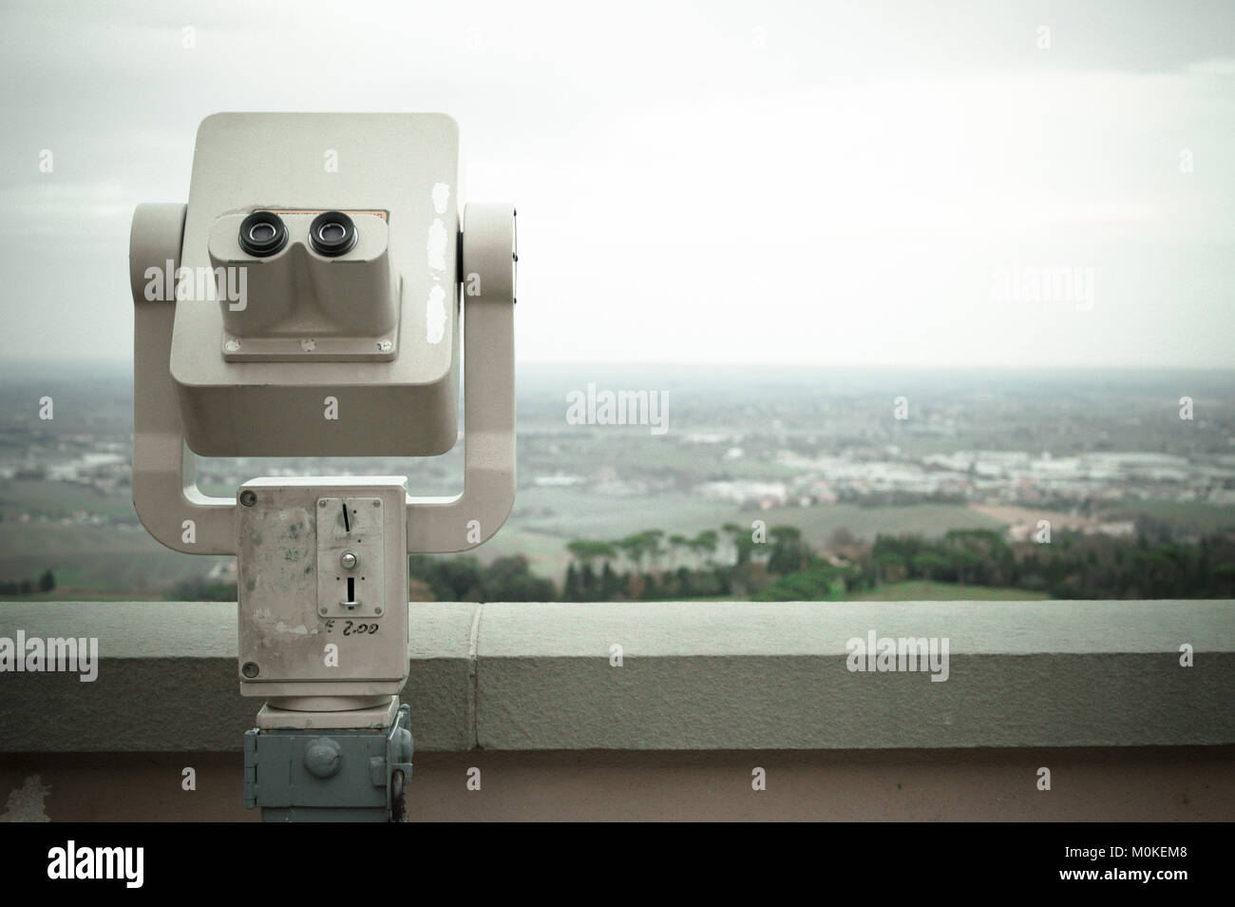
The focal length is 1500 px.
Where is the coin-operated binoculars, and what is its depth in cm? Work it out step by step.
Pixel: (322, 376)
Edge pixels: (322, 114), (322, 816)
Size in pixels = 816 - 114 = 702 px
Actual size: about 67.2 cm
Distance from the camera = focal length * actual size / size in pixels = 1500 * 67.2 / 702 = 143.6 cm
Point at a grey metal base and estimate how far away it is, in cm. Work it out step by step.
Pixel: (330, 771)
Edge pixels: (245, 778), (410, 765)
Size in pixels = sqrt((410 - 245)^2 + (778 - 765)^2) = 166 px
Actual size: about 15.9 cm
Distance from the camera = focal length * actual size / size in pixels = 1500 * 15.9 / 166 = 143.7 cm
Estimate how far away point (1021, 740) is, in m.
1.771
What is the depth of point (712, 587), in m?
2.121
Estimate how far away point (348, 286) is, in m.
1.368
